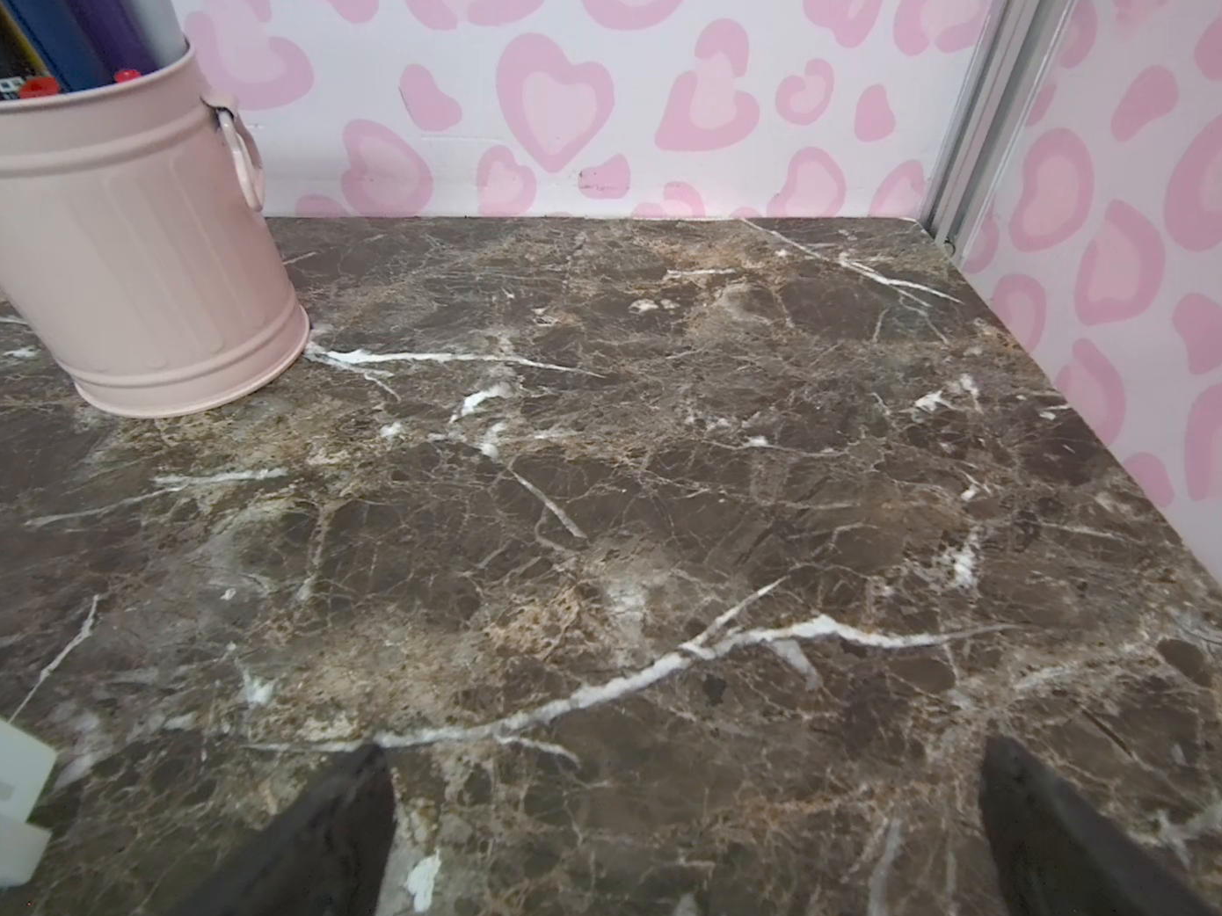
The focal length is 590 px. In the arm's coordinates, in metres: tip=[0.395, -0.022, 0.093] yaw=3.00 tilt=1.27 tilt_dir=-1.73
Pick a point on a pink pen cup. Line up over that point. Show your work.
Pink pen cup: pixel (109, 228)
Going straight down, the gripper lands at: (661, 896)
Offset right in the image ≈ -0.195 m
Offset up in the image ≈ 0.160 m
Image right, in the arm's axes = (cos(yaw), sin(yaw)) = (cos(3.00), sin(3.00)) = (-0.990, 0.141)
Image up, in the arm's axes = (-sin(yaw), cos(yaw)) = (-0.141, -0.990)
Move = offset right × image right + offset up × image up = -0.195 × (-0.990, 0.141) + 0.160 × (-0.141, -0.990) = (0.170, -0.186) m
Goal = tip + move = (0.395, -0.022) + (0.170, -0.186) = (0.565, -0.208) m
Length of the move = √(0.170² + (-0.186)²) = 0.252 m
Lined up already (within 0.02 m)? 0.252 ≥ 0.02, so no
